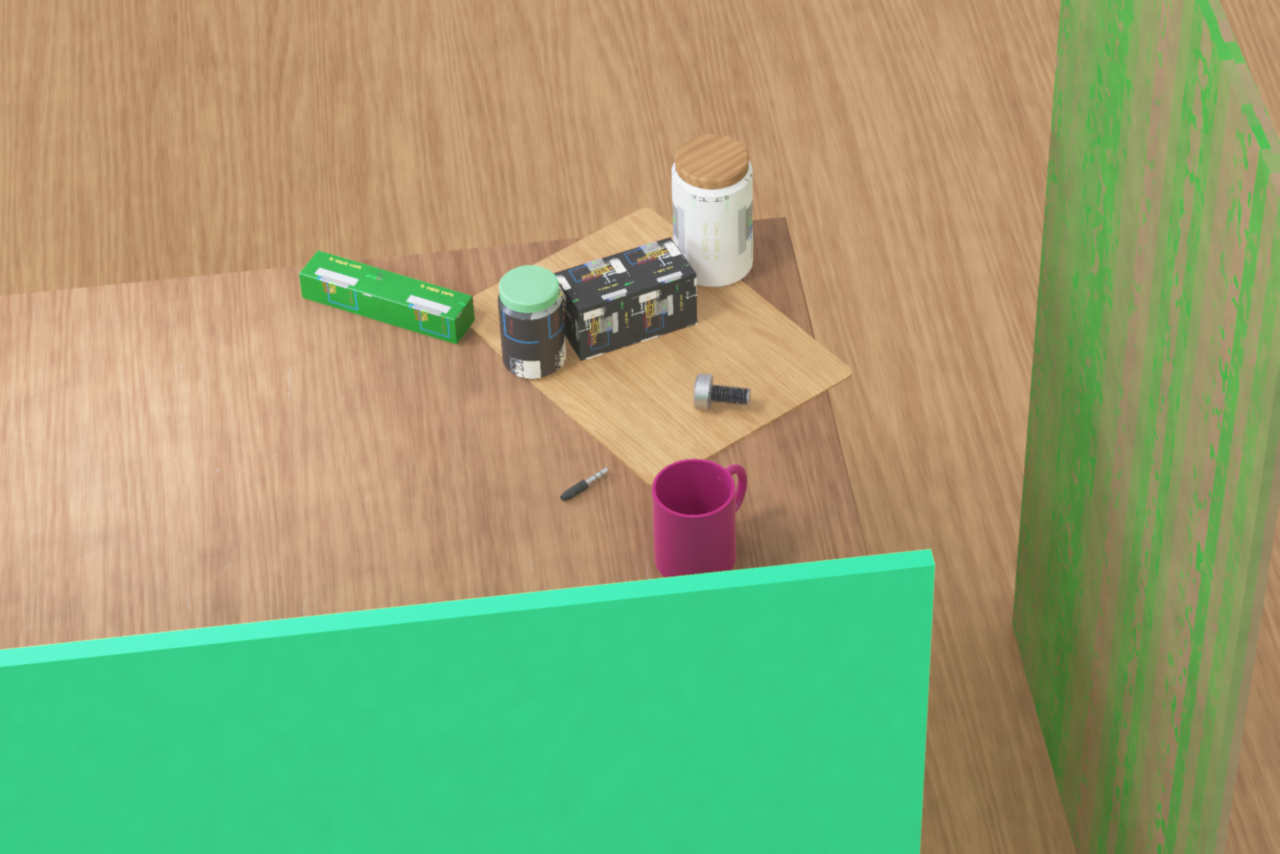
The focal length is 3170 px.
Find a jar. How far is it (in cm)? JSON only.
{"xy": [714, 208], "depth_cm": 337.2}
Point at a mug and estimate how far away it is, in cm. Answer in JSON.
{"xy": [696, 517], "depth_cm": 307.0}
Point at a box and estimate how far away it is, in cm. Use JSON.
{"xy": [387, 297], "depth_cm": 340.5}
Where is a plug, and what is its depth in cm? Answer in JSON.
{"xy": [582, 485], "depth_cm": 323.2}
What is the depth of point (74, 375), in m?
3.387
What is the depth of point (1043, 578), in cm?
383.5
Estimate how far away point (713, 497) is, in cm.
315.4
